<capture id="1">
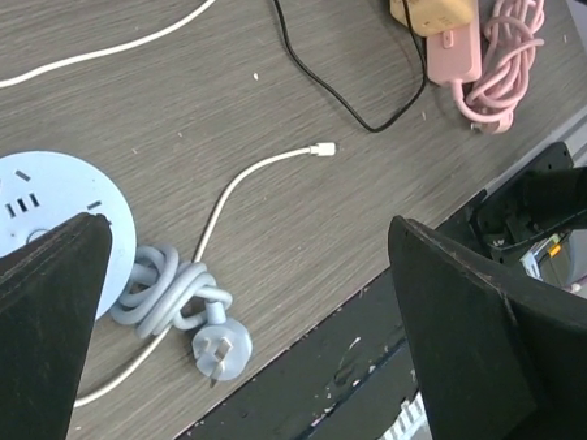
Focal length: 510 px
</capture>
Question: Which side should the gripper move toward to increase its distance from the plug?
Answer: right

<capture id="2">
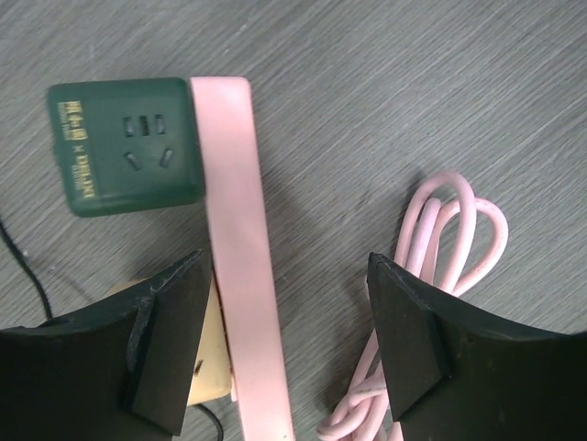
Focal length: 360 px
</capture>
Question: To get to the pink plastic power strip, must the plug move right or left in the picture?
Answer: right

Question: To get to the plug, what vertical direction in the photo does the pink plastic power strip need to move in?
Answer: up

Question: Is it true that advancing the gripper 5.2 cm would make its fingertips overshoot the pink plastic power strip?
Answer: yes

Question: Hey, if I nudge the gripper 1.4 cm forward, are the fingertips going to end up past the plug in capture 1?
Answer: no

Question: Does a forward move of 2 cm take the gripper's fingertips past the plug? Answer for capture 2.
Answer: no

